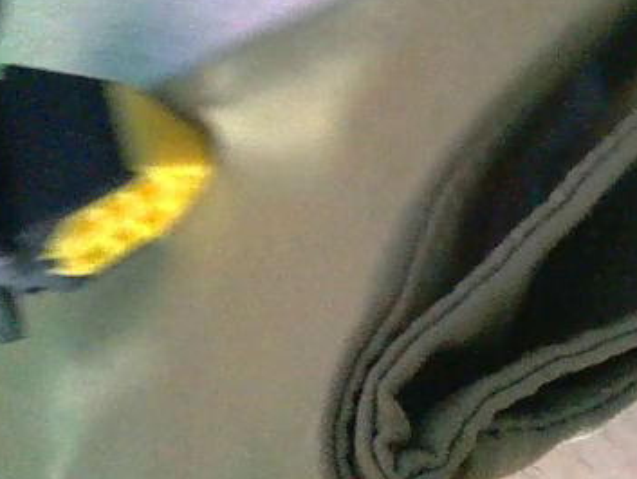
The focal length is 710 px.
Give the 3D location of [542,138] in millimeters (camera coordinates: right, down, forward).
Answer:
(52, -23, 160)

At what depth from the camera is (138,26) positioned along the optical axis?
0.311 m

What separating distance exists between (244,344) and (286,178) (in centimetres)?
5.7

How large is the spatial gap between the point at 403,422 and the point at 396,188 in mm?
117

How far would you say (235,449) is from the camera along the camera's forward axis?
9.33 inches

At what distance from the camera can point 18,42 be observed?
40.5 centimetres

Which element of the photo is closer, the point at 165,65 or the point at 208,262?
the point at 208,262

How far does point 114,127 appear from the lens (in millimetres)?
227

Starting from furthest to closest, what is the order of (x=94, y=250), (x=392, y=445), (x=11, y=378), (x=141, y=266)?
1. (x=11, y=378)
2. (x=141, y=266)
3. (x=94, y=250)
4. (x=392, y=445)

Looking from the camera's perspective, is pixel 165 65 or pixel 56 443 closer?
pixel 165 65

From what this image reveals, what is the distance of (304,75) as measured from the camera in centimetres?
23.0

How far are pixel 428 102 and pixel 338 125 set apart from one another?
0.035 m

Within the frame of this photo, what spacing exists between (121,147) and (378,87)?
3.20 inches

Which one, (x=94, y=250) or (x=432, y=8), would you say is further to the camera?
(x=94, y=250)

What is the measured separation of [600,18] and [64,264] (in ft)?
0.573

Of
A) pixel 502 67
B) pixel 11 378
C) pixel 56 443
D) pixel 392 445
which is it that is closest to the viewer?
pixel 392 445

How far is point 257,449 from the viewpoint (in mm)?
229

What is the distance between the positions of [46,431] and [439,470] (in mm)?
294

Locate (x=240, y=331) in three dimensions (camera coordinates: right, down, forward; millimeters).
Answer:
(-26, 31, 242)

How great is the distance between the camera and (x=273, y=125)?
0.781ft

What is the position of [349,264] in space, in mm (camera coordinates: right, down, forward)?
(9, 8, 207)

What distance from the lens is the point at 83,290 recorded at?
318 millimetres

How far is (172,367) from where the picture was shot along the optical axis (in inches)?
10.56
